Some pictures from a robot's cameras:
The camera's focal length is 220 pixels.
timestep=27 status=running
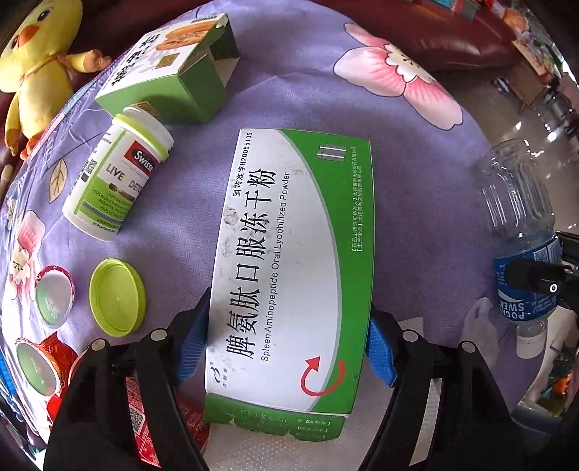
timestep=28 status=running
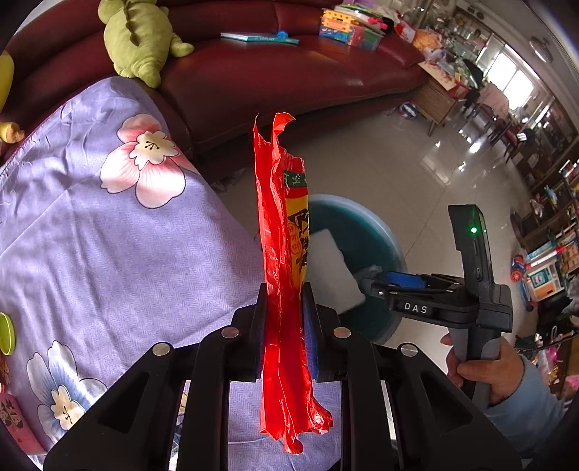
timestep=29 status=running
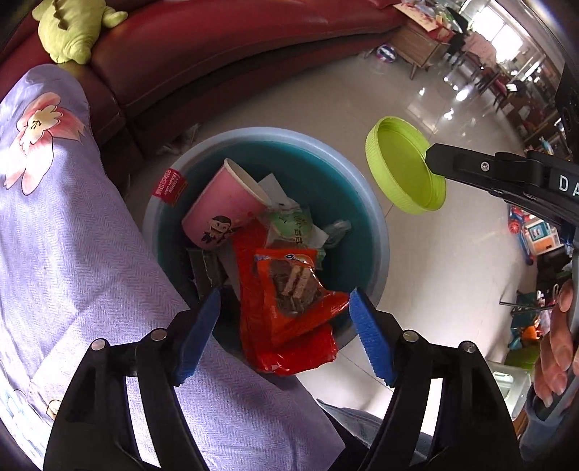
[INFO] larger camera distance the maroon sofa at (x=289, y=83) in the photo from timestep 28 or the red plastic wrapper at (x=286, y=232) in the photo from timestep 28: The maroon sofa
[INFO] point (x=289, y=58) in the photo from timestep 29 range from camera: 0.577 meters
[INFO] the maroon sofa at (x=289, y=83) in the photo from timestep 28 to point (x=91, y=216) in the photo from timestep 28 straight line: 0.606 meters
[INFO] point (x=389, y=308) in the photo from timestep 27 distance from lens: 0.120 meters
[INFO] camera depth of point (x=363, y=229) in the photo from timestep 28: 0.348 meters
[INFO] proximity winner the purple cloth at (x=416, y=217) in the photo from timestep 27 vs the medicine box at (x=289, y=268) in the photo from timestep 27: The medicine box
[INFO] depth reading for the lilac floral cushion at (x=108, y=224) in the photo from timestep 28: 0.181 meters
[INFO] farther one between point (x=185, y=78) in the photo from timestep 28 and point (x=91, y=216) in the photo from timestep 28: Point (x=185, y=78) in the photo from timestep 28
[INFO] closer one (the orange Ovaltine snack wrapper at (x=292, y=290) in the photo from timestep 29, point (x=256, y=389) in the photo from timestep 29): Point (x=256, y=389) in the photo from timestep 29
